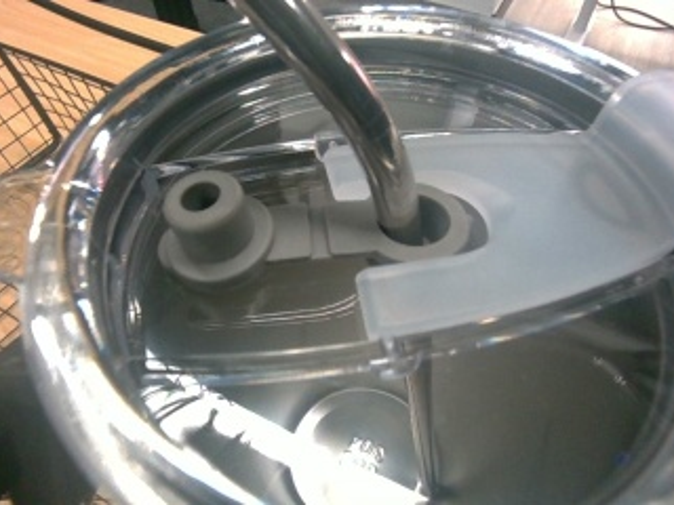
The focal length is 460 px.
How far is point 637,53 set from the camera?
58.23 inches

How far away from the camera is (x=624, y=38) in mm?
1535

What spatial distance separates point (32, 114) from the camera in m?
0.325

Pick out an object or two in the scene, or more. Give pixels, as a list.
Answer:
- clear lid [108, 348]
- metal straw [350, 95]
- tumbler [571, 411]

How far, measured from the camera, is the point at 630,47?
150.1cm

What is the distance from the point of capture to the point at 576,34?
146.4 centimetres
